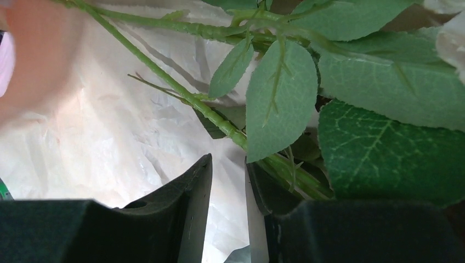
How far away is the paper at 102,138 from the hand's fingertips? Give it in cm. 14.8 cm
